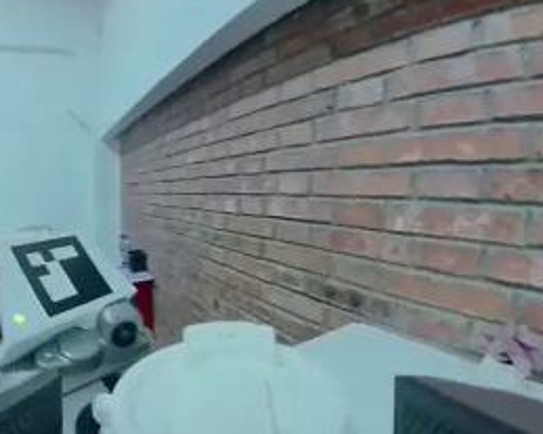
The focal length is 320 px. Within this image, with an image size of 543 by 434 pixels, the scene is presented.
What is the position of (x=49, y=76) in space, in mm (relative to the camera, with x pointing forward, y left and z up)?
(1840, 1582, 1041)

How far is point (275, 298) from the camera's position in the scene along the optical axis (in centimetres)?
82.4

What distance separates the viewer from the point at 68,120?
1946 millimetres

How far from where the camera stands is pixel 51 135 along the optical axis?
1883mm

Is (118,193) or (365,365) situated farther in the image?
(118,193)

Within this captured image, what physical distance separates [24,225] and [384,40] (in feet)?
7.632

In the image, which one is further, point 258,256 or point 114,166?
point 114,166

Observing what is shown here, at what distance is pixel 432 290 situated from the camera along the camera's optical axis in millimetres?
508

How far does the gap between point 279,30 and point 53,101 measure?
1962 mm

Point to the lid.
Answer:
(227, 428)

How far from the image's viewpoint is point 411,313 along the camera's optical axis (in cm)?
53.6

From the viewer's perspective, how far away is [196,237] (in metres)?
1.185

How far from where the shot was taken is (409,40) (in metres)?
0.509

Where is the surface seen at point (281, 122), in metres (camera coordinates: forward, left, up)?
(0.784, -0.029, 0.238)

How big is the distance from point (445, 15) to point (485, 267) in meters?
0.404

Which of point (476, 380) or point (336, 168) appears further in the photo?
point (336, 168)

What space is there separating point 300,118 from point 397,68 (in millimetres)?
256

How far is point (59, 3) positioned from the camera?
1818mm
